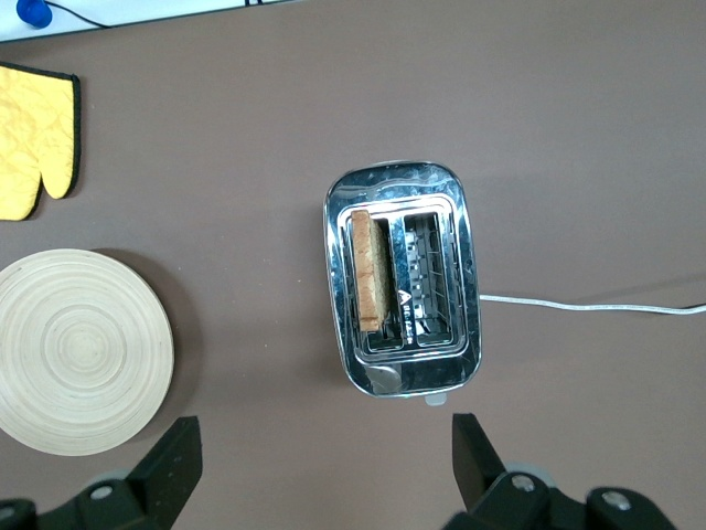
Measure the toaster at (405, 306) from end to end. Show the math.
True span ≈ 24.6 cm
Opposite edges: (391, 163), (414, 396)
Apparent span = sqrt((414 - 391)^2 + (396 - 163)^2) = 234 px
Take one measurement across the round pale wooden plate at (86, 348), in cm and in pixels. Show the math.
True span ≈ 29.7 cm
Opposite edges: (86, 251), (86, 454)
Apparent span = 454 - 251 = 203 px
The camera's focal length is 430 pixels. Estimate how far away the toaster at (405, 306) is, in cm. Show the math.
Depth = focal length * true span / apparent span = 430 * 24.6 / 234 = 45.2 cm
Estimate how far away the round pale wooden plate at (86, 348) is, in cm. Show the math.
Depth = focal length * true span / apparent span = 430 * 29.7 / 203 = 62.9 cm
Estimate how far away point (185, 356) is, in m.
0.65
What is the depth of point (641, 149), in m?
0.61
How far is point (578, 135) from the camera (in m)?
0.61
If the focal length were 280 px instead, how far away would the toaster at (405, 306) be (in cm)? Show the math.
Depth = focal length * true span / apparent span = 280 * 24.6 / 234 = 29.4 cm
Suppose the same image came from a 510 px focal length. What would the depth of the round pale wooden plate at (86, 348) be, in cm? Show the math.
Depth = focal length * true span / apparent span = 510 * 29.7 / 203 = 74.6 cm
